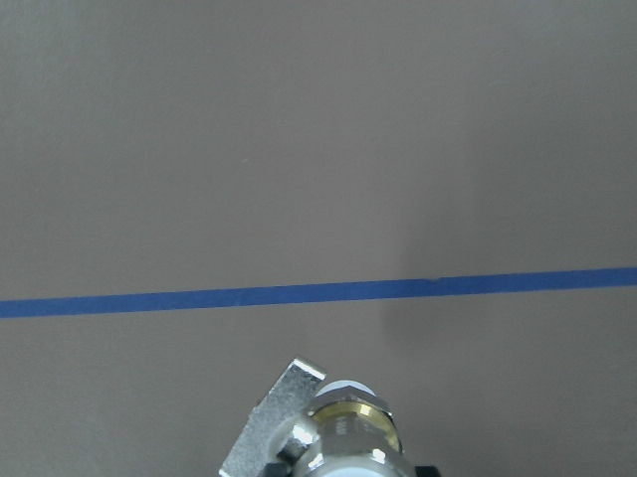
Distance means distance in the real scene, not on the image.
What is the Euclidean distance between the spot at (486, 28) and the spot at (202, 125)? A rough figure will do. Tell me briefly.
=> Straight line: 18 cm.
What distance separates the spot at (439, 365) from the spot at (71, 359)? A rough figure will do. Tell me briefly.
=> Roughly 24 cm in a straight line.
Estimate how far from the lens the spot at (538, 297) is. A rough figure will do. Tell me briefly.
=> Somewhere near 28 cm.
